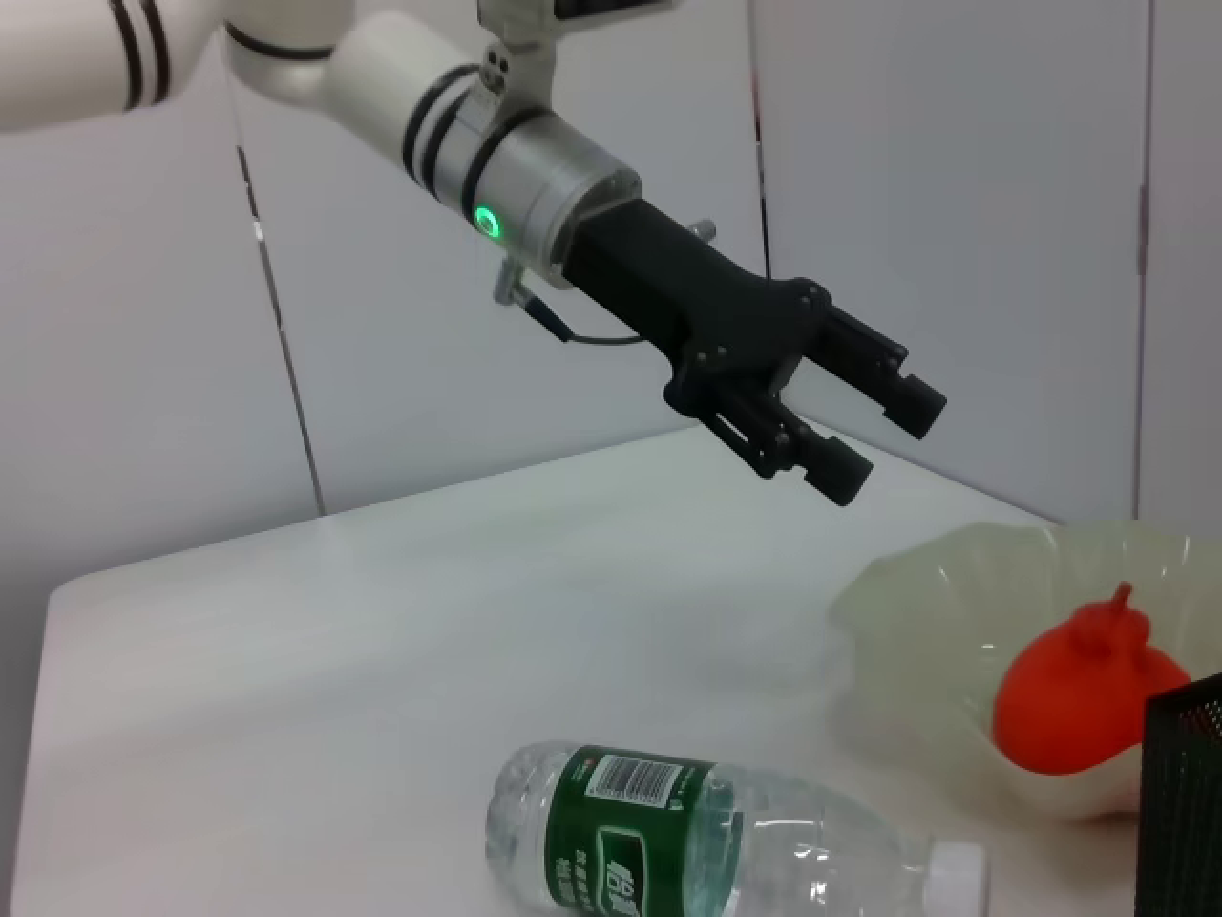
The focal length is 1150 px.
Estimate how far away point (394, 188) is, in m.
0.87
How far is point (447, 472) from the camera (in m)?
0.95
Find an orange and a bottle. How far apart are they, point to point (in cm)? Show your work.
Orange: at (1089, 690), depth ≈ 45.8 cm
Bottle: at (707, 841), depth ≈ 40.3 cm
Offset in the image plane ≈ 15.9 cm
Depth offset = 45.8 − 40.3 = 5.5 cm
Distance = √(offset in the image plane² + depth offset²) = √(15.9² + 5.5²) = 16.8 cm
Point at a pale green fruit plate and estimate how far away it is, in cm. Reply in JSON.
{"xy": [917, 602], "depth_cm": 57.3}
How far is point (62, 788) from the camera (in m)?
0.58
